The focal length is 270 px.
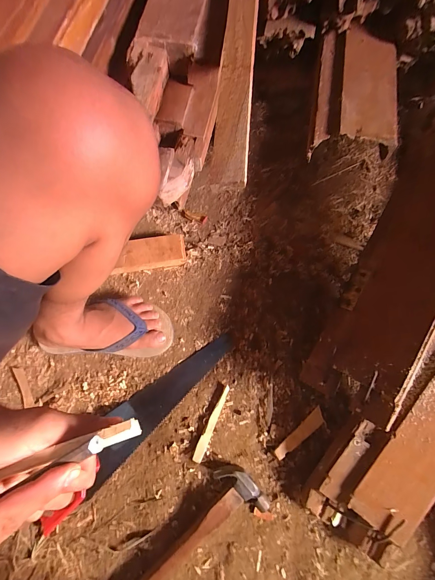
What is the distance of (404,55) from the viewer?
509 mm

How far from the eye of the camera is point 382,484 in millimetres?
402

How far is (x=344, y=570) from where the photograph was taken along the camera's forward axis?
1.406ft

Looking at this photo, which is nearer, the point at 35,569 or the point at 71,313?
the point at 71,313

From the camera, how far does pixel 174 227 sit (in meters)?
0.612

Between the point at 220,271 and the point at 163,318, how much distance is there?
0.513ft

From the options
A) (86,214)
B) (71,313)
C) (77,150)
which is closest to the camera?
(77,150)

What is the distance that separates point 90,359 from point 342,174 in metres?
0.703

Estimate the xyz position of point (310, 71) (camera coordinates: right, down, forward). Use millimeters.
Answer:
(212, -497, 624)

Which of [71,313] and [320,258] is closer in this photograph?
[71,313]

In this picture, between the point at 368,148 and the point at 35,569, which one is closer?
the point at 35,569

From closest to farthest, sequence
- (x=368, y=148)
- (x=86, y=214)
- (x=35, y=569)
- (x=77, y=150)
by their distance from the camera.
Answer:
(x=77, y=150)
(x=86, y=214)
(x=35, y=569)
(x=368, y=148)

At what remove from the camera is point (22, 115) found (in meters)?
0.143

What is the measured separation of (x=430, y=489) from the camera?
1.271 feet

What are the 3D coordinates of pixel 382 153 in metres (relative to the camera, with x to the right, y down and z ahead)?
(0.284, -0.236, 0.474)

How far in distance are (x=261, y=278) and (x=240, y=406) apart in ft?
0.844

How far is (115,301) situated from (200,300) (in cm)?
16.5

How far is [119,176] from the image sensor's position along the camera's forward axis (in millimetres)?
176

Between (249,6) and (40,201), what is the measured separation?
454mm

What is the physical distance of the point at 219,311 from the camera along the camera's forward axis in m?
0.564

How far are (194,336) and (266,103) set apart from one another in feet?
2.133

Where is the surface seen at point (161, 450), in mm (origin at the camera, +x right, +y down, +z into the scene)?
(-96, 276, 473)

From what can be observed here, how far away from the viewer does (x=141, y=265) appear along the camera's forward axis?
0.545 m
